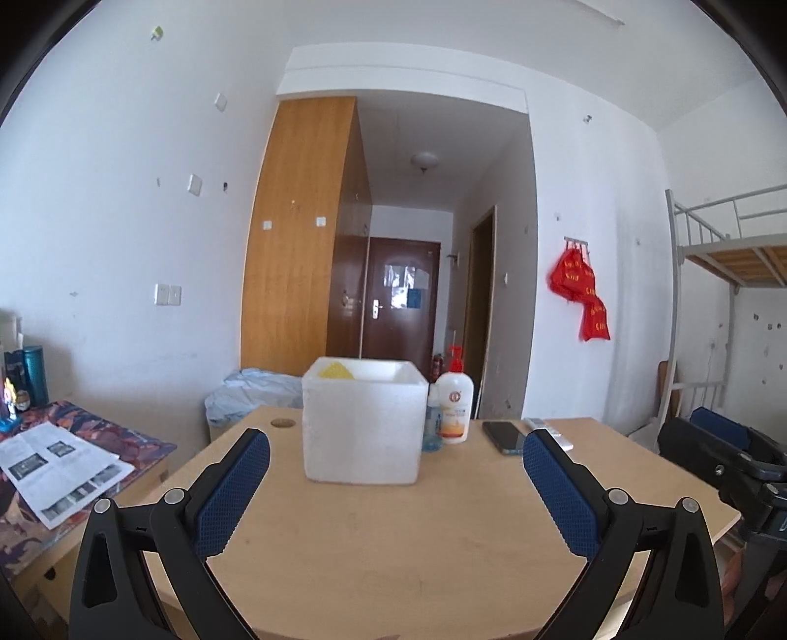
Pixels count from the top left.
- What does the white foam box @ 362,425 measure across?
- 0.171 m
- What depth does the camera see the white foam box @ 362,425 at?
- 0.409 m
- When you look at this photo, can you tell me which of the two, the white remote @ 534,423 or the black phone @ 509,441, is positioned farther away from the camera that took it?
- The white remote
